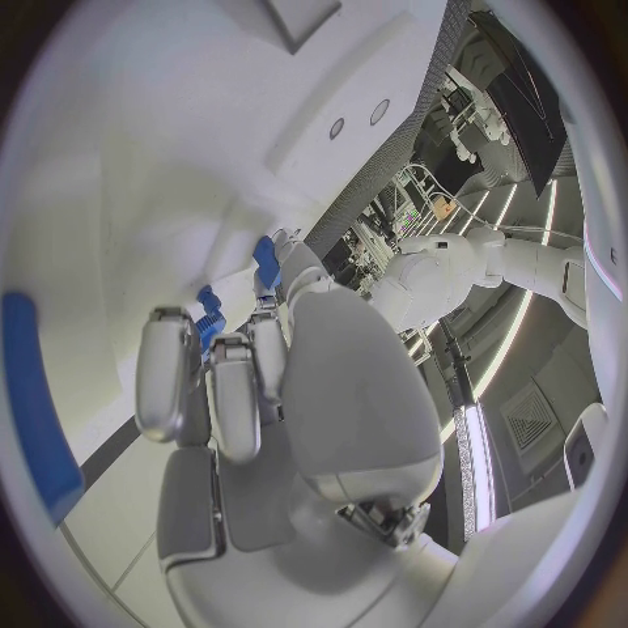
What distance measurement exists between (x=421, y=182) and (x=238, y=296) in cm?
449.2

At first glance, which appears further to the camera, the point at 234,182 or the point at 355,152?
the point at 355,152

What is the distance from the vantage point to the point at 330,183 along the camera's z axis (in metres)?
0.149

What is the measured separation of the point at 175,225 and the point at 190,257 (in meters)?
0.023

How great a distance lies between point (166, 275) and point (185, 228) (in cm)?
2.4

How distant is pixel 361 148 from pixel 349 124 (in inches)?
1.97

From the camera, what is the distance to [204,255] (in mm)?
91

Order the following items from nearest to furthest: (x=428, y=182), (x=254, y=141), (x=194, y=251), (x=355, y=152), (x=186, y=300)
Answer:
(x=254, y=141)
(x=194, y=251)
(x=186, y=300)
(x=355, y=152)
(x=428, y=182)

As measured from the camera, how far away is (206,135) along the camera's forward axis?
0.044 metres

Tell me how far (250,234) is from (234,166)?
0.175ft

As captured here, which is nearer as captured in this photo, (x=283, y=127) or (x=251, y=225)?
(x=283, y=127)

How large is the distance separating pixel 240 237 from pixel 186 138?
2.75 inches

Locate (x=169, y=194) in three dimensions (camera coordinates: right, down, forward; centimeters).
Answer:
(-5.2, -3.6, 4.8)

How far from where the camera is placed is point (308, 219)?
0.176 meters

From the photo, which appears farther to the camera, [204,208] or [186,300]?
[186,300]

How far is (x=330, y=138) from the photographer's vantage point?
92 mm

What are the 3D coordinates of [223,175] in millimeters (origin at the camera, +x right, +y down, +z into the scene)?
(-37, -48, 63)

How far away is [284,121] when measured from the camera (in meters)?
0.061

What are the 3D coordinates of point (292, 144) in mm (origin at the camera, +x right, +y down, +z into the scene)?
(-8, -71, 76)

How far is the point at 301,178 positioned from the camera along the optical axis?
110mm

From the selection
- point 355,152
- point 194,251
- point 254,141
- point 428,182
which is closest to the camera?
point 254,141

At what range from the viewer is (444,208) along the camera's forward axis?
290.9 cm

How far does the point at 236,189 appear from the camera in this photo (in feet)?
0.245
